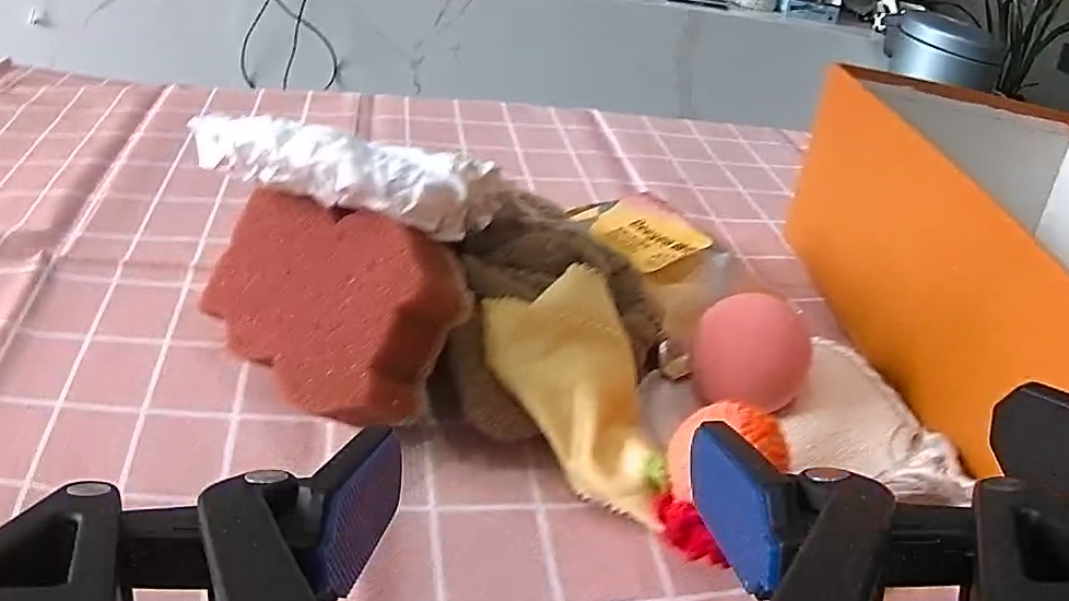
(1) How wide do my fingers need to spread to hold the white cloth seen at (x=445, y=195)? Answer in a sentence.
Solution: Measured across, the white cloth seen at (x=445, y=195) comes to 2.5cm.
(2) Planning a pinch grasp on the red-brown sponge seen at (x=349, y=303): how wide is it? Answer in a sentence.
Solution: The real width of the red-brown sponge seen at (x=349, y=303) is roughly 7.2cm.
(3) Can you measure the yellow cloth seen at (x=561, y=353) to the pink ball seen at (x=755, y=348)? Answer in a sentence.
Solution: distance from the yellow cloth seen at (x=561, y=353) to the pink ball seen at (x=755, y=348) is roughly 7.8cm
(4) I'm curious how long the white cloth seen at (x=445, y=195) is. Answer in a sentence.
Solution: The object referred to as the white cloth seen at (x=445, y=195) is roughly 12.6cm long.
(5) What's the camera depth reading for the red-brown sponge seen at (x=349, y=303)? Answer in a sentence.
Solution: From the viewpoint of this photo, the red-brown sponge seen at (x=349, y=303) is 27.3cm away.
